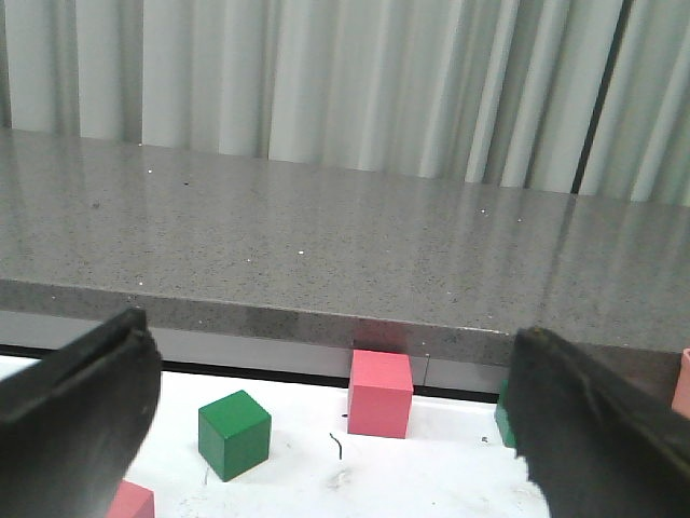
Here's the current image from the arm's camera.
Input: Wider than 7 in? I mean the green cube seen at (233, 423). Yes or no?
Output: No.
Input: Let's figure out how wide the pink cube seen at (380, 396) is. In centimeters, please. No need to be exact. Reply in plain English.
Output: The breadth of the pink cube seen at (380, 396) is about 6 cm.
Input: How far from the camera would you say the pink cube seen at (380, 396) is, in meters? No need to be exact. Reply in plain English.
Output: In this image, the depth of the pink cube seen at (380, 396) is roughly 0.52 m.
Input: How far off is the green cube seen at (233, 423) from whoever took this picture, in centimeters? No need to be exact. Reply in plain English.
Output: From the viewpoint of this photo, the green cube seen at (233, 423) is 46 cm away.
